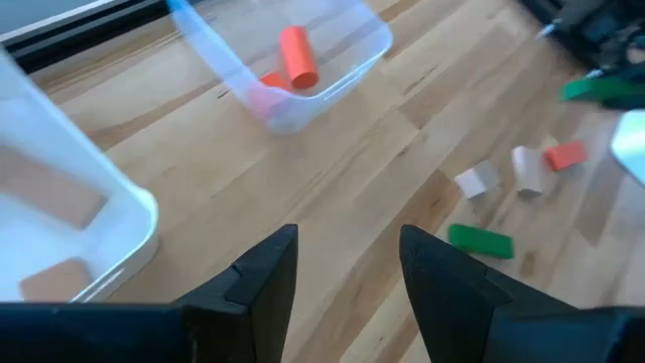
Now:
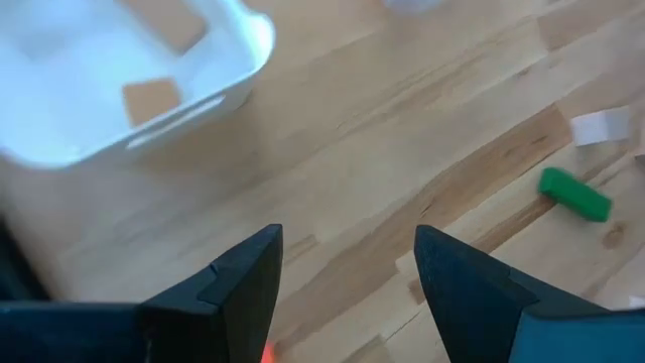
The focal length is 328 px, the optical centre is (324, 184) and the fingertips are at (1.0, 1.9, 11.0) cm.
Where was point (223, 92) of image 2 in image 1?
[119, 267]
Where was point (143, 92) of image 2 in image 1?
[45, 280]
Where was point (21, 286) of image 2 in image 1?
out of view
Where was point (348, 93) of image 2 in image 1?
[253, 215]
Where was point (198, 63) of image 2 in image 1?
[100, 232]
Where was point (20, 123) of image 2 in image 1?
out of view
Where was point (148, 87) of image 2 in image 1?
[50, 273]
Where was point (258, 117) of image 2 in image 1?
[173, 263]
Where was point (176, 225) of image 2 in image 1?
out of view
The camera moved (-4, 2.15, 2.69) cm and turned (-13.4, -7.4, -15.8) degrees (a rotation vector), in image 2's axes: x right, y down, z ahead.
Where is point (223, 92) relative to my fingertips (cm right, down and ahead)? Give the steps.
In image 1: (119, 267)
Lens distortion: small
Corrected for the turn = (119, 267) rotated by (13.4, 7.4, 15.8) degrees = (172, 138)
Shift in x = 172 - 223 = -51 px
Pixels from centre = 172 - 324 = -152 px
Depth = (focal length × move right - pixels from centre × move ahead) / shift = (328 × (-4) - (-152) × 2.69) / (-51) = (-1312 - (-408.88)) / (-51) = -903.12 / (-51) = 17.7 cm
Right of the camera = (x - centre x) × depth / focal length = (223 - 324) × 17.7 / 328 = -5.5 cm
Down from the camera = (y - centre y) × depth / focal length = (92 - 184) × 17.7 / 328 = -5.0 cm
From the fingertips = (right, down, depth) - fingertips = (-5.5, -5.0, 17.7) - (1.0, 1.9, 11.0) = (-6.5, -6.9, 6.7) cm
Between the fingers? no
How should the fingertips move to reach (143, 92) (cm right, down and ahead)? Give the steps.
In image 1: (45, 280)
Lens distortion: small
Corrected for the turn = (45, 280) rotated by (13.4, 7.4, 15.8) degrees = (110, 132)
Shift in y = 132 - 92 = 40 px
Pixels from centre = 132 - 184 = -52 px
Depth = (focal length × move down - pixels from centre × move ahead) / shift = (328 × 2.15 - (-52) × 2.69) / 40 = (705.2 - (-139.88)) / 40 = 845.08 / 40 = 21.1 cm
Right of the camera ≈ -11.8 cm
Down from the camera ≈ -6.0 cm
From the fingertips = (right, down, depth) - fingertips = (-11.8, -6.0, 21.1) - (1.0, 1.9, 11.0) = (-12.8, -7.9, 10.1) cm
Between the fingers? no
